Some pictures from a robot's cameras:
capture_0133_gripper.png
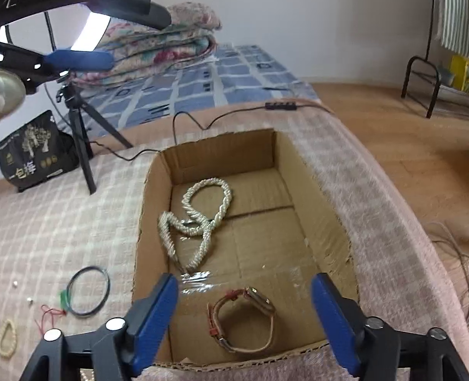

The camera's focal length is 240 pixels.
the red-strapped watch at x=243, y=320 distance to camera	0.186m.
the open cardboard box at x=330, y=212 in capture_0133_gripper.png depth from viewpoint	0.198m.
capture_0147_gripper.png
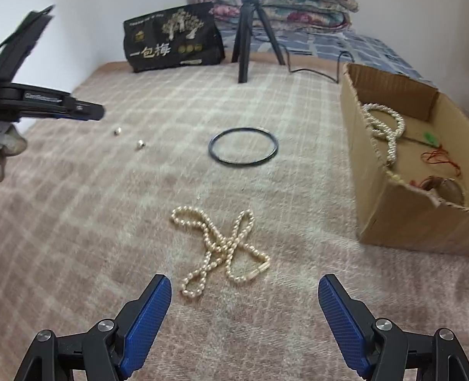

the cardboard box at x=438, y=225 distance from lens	0.112m.
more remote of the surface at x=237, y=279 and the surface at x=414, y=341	The surface at x=237, y=279.
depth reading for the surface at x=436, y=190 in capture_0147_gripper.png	0.155m.
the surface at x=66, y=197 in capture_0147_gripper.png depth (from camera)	0.216m.
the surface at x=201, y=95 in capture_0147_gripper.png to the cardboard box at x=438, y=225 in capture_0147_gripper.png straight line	0.341m.
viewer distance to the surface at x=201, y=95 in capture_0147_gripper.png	0.344m.
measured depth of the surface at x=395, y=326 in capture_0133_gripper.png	0.161m.
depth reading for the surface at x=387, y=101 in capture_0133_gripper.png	1.289m.
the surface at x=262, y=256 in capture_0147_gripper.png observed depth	0.154m.
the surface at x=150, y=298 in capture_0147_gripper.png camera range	0.088m.
